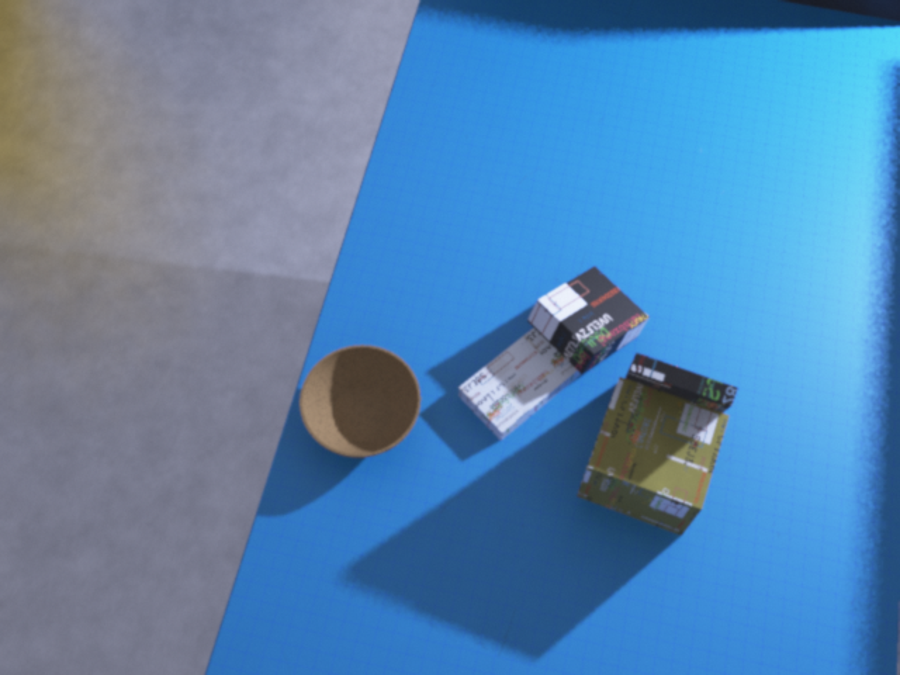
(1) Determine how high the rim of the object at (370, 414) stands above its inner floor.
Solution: 3 cm
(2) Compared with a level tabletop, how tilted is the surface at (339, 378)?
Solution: 46 degrees
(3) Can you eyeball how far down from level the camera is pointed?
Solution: 64 degrees
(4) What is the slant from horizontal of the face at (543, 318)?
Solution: 71 degrees
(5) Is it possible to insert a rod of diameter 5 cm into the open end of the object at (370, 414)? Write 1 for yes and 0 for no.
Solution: 1
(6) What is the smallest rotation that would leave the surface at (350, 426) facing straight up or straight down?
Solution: 0 degrees
